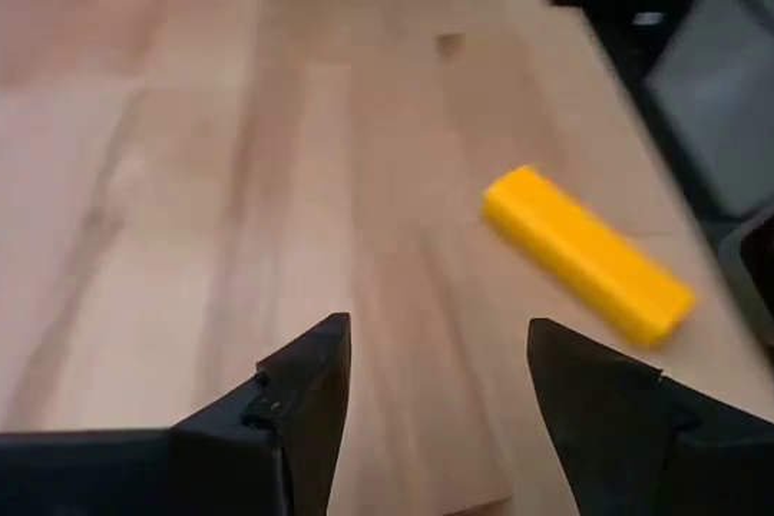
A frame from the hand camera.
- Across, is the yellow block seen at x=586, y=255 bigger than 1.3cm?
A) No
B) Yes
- B)
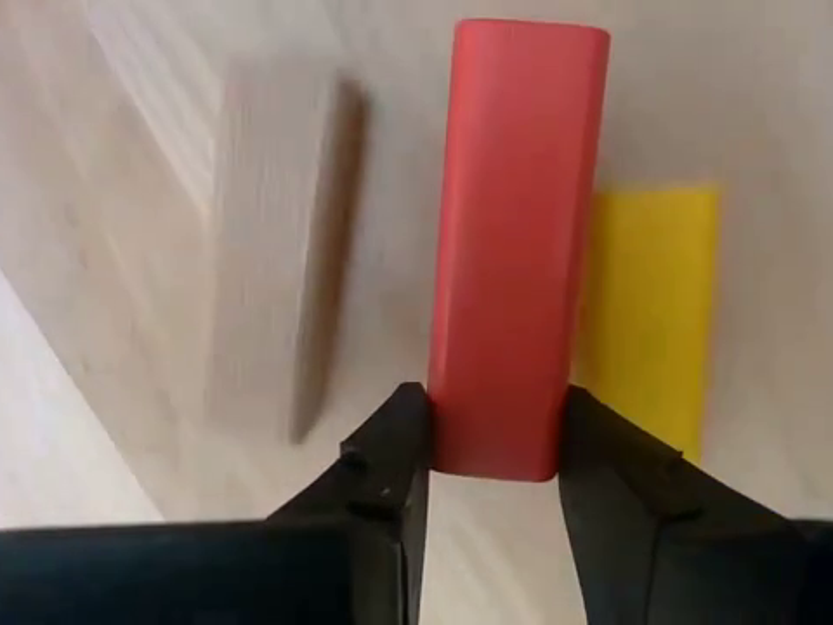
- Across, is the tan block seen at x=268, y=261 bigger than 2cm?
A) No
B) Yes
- B)
